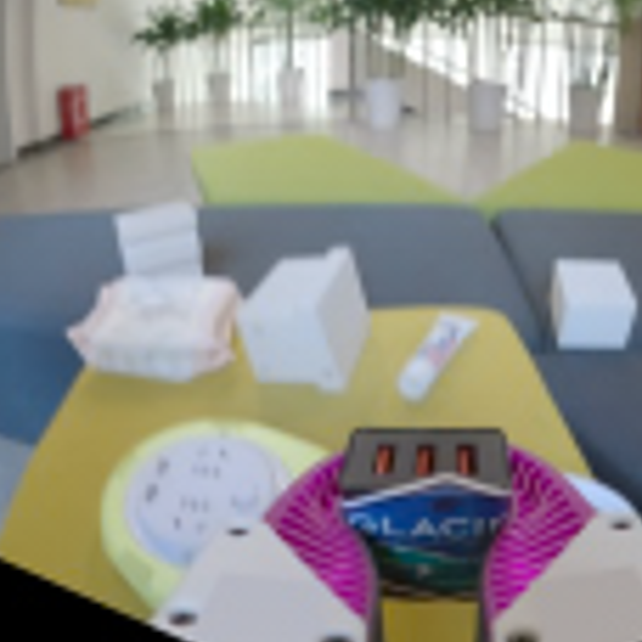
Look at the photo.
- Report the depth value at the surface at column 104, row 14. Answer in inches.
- 187.8 inches
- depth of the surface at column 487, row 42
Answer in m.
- 4.008 meters
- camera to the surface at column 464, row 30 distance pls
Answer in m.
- 3.559 meters
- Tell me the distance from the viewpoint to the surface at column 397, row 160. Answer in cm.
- 295.3 centimeters
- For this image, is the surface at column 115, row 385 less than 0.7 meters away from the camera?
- yes
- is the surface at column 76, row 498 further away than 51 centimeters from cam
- no
